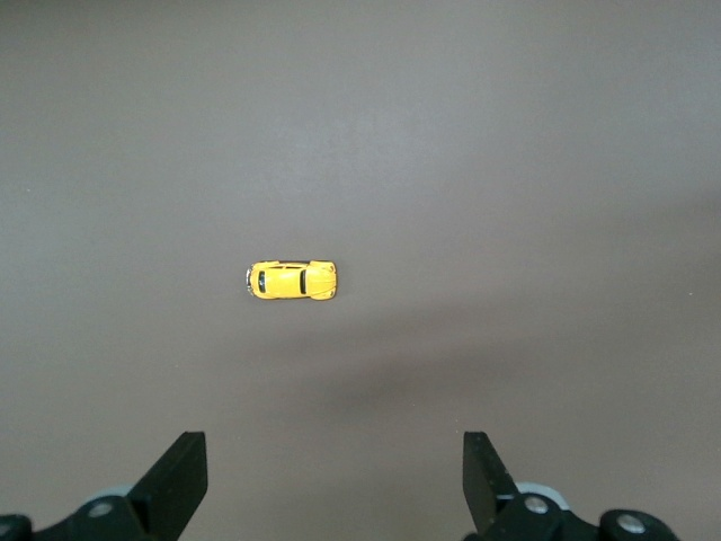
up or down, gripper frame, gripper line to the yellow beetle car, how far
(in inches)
1.1 up

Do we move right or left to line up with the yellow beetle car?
left

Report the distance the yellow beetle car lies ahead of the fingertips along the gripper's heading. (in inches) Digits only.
14.1

